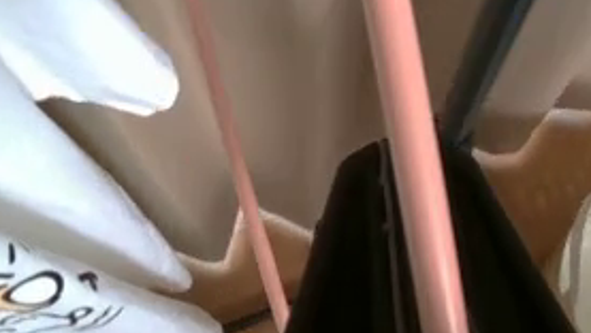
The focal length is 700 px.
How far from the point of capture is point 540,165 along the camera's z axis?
1268 millimetres

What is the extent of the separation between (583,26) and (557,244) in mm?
487

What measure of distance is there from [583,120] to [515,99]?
1.049 feet

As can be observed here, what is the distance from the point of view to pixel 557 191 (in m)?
1.245

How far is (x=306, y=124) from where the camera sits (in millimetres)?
821

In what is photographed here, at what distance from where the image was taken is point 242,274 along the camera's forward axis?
3.934 feet

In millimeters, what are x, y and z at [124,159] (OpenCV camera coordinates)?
(-158, -8, 682)

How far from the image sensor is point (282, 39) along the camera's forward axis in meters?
0.643

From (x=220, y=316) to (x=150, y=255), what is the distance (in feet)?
1.645

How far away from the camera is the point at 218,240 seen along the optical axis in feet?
3.631

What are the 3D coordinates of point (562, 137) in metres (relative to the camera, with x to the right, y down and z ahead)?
(0.516, -0.058, 1.289)

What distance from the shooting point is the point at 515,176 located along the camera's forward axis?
1.259m

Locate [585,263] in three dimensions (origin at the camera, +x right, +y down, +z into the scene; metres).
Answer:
(0.524, 0.171, 1.192)

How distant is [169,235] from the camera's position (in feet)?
3.116

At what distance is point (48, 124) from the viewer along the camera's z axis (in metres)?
0.458
